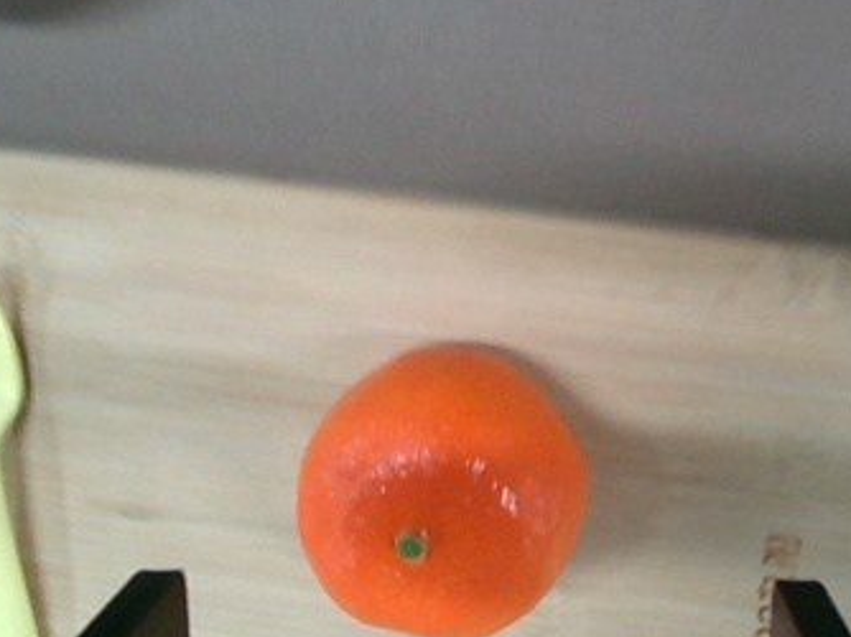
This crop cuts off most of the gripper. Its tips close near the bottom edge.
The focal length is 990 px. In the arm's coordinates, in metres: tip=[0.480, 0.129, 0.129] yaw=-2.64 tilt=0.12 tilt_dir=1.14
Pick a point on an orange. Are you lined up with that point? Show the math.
Orange: pixel (442, 485)
Going straight down, the gripper lands at: (532, 459)
Offset right in the image ≈ -0.021 m
Offset up in the image ≈ -0.003 m
Image right, in the arm's axes = (cos(yaw), sin(yaw)) = (cos(-2.64), sin(-2.64)) = (-0.877, -0.481)
Image up, in the arm's axes = (-sin(yaw), cos(yaw)) = (0.481, -0.877)
Move = offset right * image right + offset up * image up = -0.021 * (-0.877, -0.481) + (-0.003) * (0.481, -0.877) = (0.017, 0.013) m
Target = tip + move = (0.480, 0.129) + (0.017, 0.013) = (0.497, 0.142) m
Distance to move = sqrt(0.017^2 + 0.013^2) = 0.021 m
Lined up (within 0.02 m)? 0.021 >= 0.02, so no
